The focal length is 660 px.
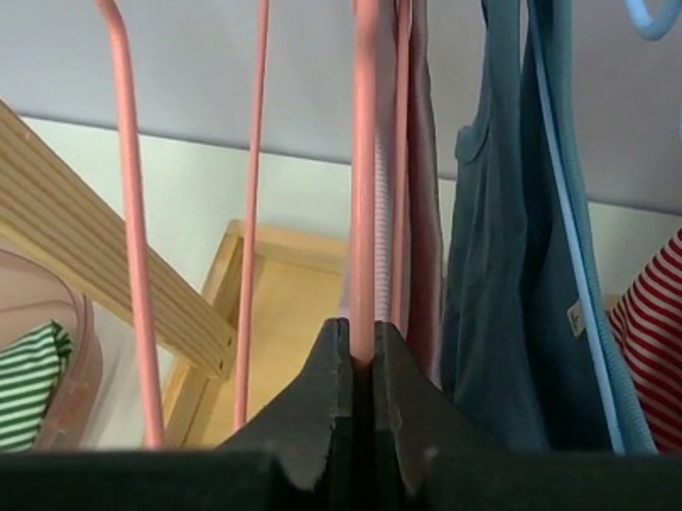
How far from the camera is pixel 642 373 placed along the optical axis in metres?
0.433

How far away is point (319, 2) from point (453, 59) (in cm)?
10.7

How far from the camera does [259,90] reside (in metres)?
0.589

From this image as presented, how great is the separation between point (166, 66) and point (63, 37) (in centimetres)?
9.7

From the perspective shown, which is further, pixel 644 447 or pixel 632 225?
pixel 632 225

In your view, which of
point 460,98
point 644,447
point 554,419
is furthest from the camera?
point 460,98

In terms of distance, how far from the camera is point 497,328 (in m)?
0.302

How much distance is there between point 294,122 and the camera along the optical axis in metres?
0.641

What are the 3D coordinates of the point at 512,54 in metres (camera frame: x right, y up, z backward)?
(0.066, 0.077, -0.250)

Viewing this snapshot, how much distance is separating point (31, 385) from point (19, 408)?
20 millimetres

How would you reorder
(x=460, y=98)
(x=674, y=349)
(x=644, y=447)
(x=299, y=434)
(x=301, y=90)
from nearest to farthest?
1. (x=299, y=434)
2. (x=644, y=447)
3. (x=674, y=349)
4. (x=460, y=98)
5. (x=301, y=90)

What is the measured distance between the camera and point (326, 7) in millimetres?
476

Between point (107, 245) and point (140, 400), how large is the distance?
268 mm

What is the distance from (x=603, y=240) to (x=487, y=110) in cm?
32.6

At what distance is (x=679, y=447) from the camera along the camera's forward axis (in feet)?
1.521

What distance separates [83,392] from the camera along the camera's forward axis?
0.501m

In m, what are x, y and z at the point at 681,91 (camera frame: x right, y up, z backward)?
(0.245, 0.118, -0.461)

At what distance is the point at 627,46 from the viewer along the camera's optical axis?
434mm

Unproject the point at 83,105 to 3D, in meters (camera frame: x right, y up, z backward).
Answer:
(-0.279, 0.163, -0.725)

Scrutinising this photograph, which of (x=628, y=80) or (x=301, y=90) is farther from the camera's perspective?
(x=301, y=90)

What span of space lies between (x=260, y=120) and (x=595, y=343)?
49.8 centimetres

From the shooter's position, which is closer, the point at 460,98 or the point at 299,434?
the point at 299,434

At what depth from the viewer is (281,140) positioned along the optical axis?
681 mm
